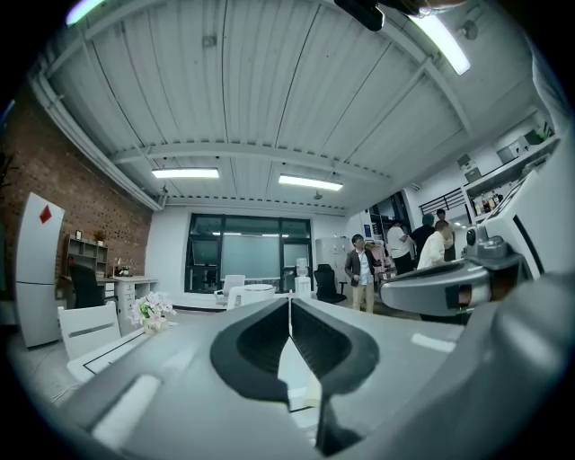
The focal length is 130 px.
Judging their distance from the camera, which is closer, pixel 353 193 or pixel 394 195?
pixel 353 193

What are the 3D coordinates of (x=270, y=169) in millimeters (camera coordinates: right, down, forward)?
(-348, -1139, 2365)

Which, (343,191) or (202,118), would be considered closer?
(202,118)

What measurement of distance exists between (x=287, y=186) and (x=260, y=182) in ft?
2.037

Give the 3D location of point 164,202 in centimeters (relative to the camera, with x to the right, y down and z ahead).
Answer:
(-323.6, -73.3, 274.5)

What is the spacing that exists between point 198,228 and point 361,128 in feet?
13.681

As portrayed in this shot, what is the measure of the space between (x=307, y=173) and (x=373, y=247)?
2.990 metres

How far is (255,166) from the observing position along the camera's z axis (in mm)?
2278

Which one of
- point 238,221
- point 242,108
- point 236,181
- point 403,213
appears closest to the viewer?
point 242,108

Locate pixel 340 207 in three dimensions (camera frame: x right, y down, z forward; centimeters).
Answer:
(163.1, -72.8, 413.2)

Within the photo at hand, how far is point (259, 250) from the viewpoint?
3.657 metres

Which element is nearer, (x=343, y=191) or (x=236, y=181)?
(x=236, y=181)

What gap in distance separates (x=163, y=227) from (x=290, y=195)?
11.183 feet

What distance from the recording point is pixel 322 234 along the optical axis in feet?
12.864

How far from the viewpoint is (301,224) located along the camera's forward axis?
4193mm

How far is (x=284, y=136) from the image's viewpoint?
5.496 ft

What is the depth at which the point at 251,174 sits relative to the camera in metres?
2.494

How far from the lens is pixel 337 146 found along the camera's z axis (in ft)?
6.066

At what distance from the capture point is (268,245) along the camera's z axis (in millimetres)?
3763

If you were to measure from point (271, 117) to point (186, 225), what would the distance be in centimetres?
316.5

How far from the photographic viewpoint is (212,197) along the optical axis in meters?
3.191

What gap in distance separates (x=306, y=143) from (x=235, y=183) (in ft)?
5.658

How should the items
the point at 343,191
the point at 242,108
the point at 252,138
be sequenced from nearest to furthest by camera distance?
1. the point at 242,108
2. the point at 252,138
3. the point at 343,191
